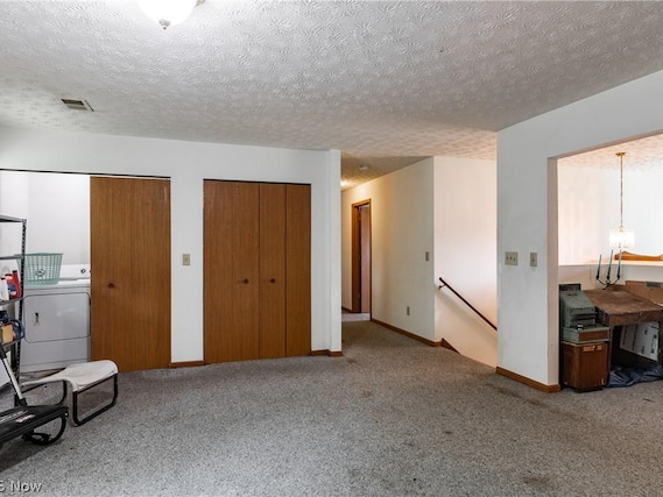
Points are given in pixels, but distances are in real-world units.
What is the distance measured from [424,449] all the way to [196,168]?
3.43 meters

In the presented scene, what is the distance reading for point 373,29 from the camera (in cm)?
207

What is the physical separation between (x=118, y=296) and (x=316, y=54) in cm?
317

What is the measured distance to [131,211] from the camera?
4195 mm

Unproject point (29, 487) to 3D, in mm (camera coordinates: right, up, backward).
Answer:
(-1555, -1233, -2171)

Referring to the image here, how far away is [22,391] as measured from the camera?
3.03m

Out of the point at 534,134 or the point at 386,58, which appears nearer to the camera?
the point at 386,58

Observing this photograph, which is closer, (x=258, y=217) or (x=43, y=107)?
(x=43, y=107)

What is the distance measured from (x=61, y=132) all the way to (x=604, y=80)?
457 cm

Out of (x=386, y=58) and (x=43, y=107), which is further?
(x=43, y=107)

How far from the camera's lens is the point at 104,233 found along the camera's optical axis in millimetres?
4136

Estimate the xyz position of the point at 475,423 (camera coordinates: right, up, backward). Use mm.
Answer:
(1013, -1223, -2839)

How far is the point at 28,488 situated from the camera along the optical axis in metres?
2.16

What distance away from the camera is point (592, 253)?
5.93m

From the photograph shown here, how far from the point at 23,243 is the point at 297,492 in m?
2.83

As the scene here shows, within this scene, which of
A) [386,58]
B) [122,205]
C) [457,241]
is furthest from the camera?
[457,241]

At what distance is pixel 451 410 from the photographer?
3065 mm

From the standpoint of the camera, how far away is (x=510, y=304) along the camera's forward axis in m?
3.85

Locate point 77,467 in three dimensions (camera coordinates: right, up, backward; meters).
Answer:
(-1.43, -1.23, -2.36)

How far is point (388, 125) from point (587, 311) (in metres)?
2.43

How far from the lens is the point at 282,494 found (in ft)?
6.80

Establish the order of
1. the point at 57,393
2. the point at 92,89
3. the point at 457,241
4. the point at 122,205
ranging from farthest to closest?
the point at 457,241 → the point at 122,205 → the point at 57,393 → the point at 92,89

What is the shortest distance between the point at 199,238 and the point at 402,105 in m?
2.49
